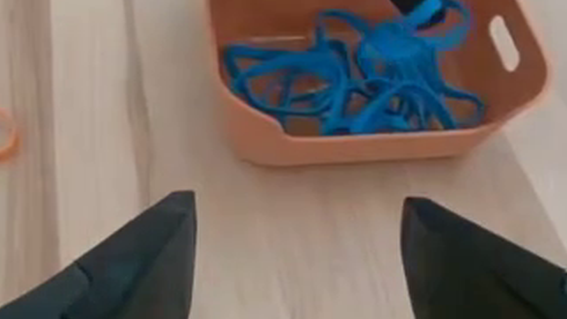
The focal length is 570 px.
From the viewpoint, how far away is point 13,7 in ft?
1.028

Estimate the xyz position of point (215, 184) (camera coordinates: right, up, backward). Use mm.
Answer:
(-33, -12, -276)

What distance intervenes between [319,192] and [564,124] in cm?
15.0

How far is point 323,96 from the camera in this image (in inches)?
11.30

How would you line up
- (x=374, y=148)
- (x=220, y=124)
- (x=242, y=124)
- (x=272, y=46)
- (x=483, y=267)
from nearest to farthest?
(x=483, y=267), (x=242, y=124), (x=374, y=148), (x=220, y=124), (x=272, y=46)

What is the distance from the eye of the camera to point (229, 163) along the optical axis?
0.931 ft

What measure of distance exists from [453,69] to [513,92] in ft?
0.168

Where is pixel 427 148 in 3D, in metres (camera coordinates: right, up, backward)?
(0.068, 0.006, -0.277)

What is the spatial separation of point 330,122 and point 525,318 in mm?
207

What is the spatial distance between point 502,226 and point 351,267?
0.081m

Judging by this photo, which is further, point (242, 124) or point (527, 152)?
point (527, 152)

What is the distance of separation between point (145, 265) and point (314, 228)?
203 millimetres

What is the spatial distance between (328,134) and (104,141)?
110 millimetres

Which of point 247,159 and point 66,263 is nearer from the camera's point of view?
point 66,263

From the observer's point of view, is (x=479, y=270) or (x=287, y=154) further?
(x=287, y=154)

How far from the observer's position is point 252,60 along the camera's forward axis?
308 mm

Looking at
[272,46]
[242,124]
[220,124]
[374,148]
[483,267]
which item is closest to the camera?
[483,267]

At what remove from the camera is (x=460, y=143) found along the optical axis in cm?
27.6

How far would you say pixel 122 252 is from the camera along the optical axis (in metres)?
0.076

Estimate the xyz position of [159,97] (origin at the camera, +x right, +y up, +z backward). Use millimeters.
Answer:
(-66, 33, -297)

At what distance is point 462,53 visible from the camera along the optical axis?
322mm

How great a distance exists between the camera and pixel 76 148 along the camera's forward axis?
10.82 inches

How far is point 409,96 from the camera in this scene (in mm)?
292
